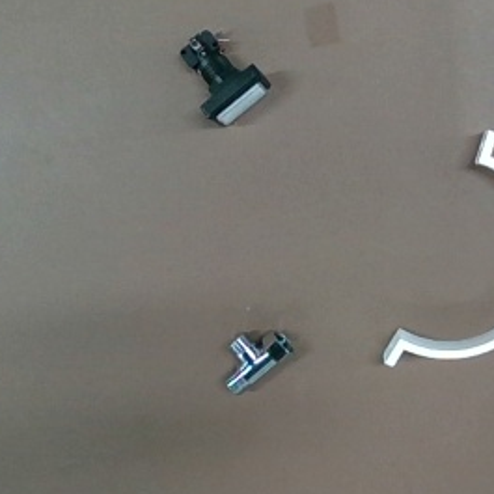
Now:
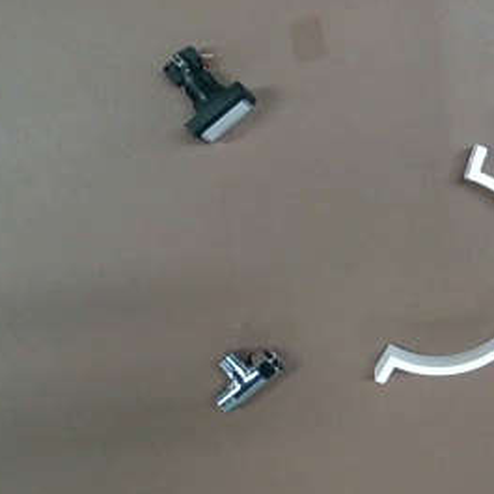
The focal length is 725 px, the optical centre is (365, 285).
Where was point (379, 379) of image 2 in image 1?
[388, 362]
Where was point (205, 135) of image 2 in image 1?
[220, 117]
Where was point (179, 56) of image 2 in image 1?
[196, 40]
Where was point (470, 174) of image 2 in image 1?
[481, 158]
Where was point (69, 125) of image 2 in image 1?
[86, 107]
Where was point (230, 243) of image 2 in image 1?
[242, 225]
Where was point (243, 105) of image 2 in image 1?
[258, 88]
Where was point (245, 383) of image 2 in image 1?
[255, 364]
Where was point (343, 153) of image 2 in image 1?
[356, 137]
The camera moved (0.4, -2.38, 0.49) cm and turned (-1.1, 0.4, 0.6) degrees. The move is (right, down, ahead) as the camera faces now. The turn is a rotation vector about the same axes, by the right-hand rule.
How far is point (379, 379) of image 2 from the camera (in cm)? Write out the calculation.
Match in image 1: (388, 362)
Lens distortion: small
With the camera's turn undone = (388, 362) rotated by (1.1, -0.4, -0.6) degrees = (384, 348)
Parallax in y = 348 - 379 = -31 px
Pixels from centre = 348 - 285 = 63 px
Depth = (focal length * move down - pixels from centre * move ahead) / parallax = (725 * (-2.38) - 63 * 0.49) / (-31) = (-1725.5 - 30.87) / (-31) = -1756.37 / (-31) = 56.7 cm
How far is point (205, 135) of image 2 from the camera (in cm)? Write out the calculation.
Match in image 1: (220, 117)
Lens distortion: small
With the camera's turn undone = (220, 117) rotated by (1.1, -0.4, -0.6) degrees = (212, 104)
Parallax in y = 104 - 135 = -31 px
Pixels from centre = 104 - 285 = -181 px
Depth = (focal length * move down - pixels from centre * move ahead) / parallax = (725 * (-2.38) - (-181) * 0.49) / (-31) = (-1725.5 - (-88.69)) / (-31) = -1636.81 / (-31) = 52.8 cm
